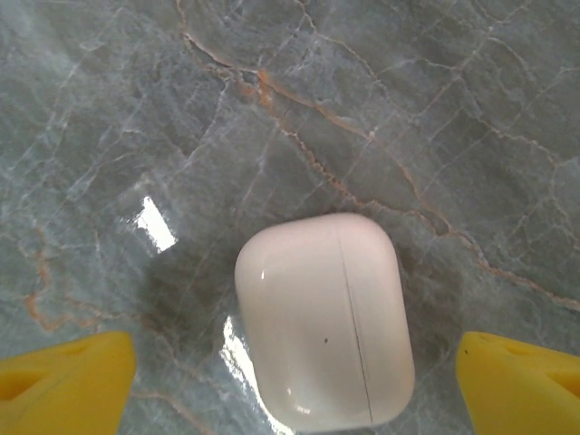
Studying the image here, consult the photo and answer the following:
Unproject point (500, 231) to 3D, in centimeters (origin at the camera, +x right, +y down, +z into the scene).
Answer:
(6.3, 0.5, 10.6)

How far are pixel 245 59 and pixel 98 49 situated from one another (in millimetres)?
44

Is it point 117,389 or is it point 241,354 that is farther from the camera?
point 241,354

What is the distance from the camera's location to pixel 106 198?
109 millimetres

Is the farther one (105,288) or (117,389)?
(105,288)

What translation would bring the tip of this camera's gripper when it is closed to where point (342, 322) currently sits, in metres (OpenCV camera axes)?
(0.012, -0.008, -0.003)

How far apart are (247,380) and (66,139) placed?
0.310ft

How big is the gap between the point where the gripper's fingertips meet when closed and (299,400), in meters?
0.015

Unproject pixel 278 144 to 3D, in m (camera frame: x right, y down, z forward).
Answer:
(-0.004, -0.021, 0.106)

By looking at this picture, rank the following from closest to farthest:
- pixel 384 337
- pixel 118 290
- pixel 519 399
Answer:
pixel 519 399 → pixel 384 337 → pixel 118 290

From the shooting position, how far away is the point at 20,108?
0.108 m

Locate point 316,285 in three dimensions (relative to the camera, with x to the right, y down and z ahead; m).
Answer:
(0.006, 0.018, 0.090)

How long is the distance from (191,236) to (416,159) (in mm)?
72

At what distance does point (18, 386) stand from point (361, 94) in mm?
108

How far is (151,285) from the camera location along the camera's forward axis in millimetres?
112

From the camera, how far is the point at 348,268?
8.9 cm

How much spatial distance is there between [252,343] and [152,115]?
0.073 m

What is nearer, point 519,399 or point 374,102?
point 519,399

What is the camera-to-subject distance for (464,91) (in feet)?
0.336

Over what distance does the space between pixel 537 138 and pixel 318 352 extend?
0.089m

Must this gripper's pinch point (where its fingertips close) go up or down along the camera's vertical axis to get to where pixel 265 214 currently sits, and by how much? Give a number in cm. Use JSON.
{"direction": "up", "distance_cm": 3.5}

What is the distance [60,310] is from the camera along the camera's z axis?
0.114 metres

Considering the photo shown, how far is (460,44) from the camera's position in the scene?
0.332 feet

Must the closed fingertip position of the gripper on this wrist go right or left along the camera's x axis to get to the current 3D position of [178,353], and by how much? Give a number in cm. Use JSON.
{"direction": "left", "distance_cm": 3.8}

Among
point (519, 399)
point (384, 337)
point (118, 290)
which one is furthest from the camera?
point (118, 290)

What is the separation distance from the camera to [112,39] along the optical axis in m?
0.104

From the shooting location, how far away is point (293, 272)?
0.296 feet
